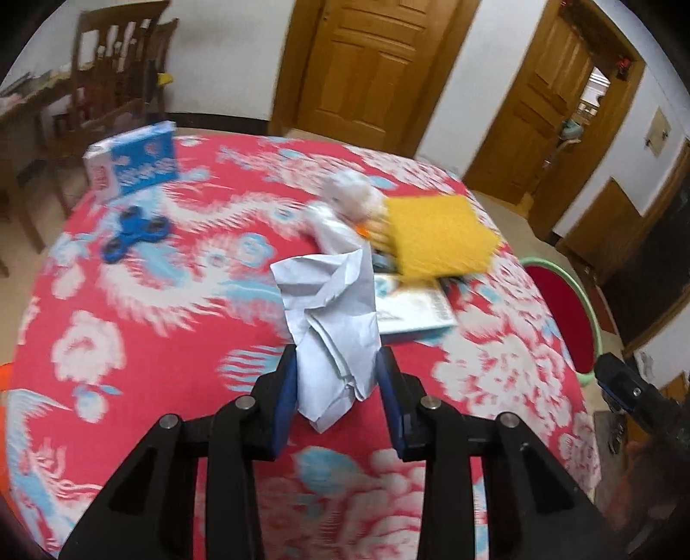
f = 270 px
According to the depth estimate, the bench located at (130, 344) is 5 inches from the camera.
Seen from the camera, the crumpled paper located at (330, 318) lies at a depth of 5 inches.
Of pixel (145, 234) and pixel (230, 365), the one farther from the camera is pixel (145, 234).
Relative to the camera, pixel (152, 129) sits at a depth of 8 inches.
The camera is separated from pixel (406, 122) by 60 inches.
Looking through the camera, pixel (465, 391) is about 7 inches away.
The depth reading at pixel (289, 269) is 5 inches.
